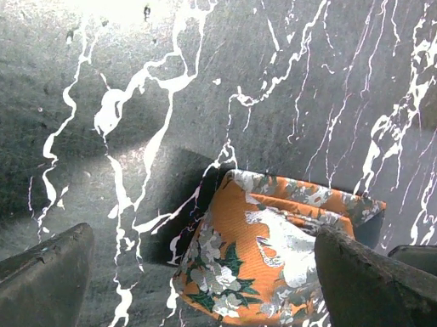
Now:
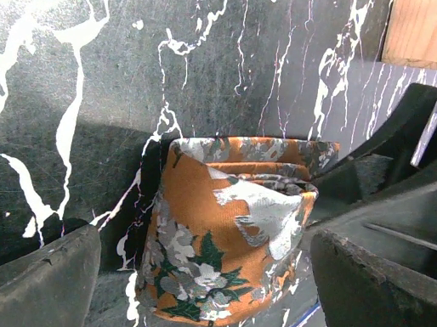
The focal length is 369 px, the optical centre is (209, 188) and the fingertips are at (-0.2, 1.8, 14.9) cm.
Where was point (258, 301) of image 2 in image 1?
[265, 316]
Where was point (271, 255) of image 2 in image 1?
[285, 280]
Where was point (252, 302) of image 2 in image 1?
[260, 314]
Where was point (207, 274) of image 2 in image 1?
[225, 275]
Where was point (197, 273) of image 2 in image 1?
[219, 272]
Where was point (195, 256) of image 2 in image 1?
[220, 259]
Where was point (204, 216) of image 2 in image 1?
[233, 228]
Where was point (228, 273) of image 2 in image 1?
[242, 280]
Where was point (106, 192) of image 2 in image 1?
[171, 198]
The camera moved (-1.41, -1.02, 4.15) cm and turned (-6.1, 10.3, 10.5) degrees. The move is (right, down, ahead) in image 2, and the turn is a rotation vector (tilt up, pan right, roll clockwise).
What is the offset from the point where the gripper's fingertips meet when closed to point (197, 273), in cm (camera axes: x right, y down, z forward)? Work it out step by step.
In image 1: (219, 272)
Lens distortion: small
Corrected for the turn = (219, 272) rotated by (6.1, -10.3, -10.5) degrees = (164, 235)
Shift in y = 235 - 273 = -38 px
Pixels from centre = 235 - 188 = 47 px
Depth = (focal length · move down - pixels from centre · move ahead) / shift = (369 · (-1.02) - 47 · 4.15) / (-38) = (-376.38 - 195.05) / (-38) = -571.43 / (-38) = 15.0 cm
Right of the camera = (x - centre x) · depth / focal length = (197 - 209) · 15.0 / 369 = -0.5 cm
Down from the camera = (y - centre y) · depth / focal length = (273 - 188) · 15.0 / 369 = 3.5 cm
Offset = (right, down, depth) - fingertips = (-0.5, 3.5, 15.0) - (-0.2, 1.8, 14.9) = (-0.3, 1.7, 0.1) cm
Between the fingers? maybe
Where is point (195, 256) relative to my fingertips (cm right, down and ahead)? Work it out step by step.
In image 1: (220, 259)
Lens distortion: small
Corrected for the turn = (220, 259) rotated by (6.1, -10.3, -10.5) degrees = (163, 222)
Shift in y = 222 - 256 = -34 px
Pixels from centre = 222 - 188 = 34 px
Depth = (focal length · move down - pixels from centre · move ahead) / shift = (369 · (-1.02) - 34 · 4.15) / (-34) = (-376.38 - 141.1) / (-34) = -517.48 / (-34) = 15.2 cm
Right of the camera = (x - centre x) · depth / focal length = (195 - 209) · 15.2 / 369 = -0.6 cm
Down from the camera = (y - centre y) · depth / focal length = (256 - 188) · 15.2 / 369 = 2.8 cm
Offset = (right, down, depth) - fingertips = (-0.6, 2.8, 15.2) - (-0.2, 1.8, 14.9) = (-0.4, 1.0, 0.3) cm
Between the fingers? yes
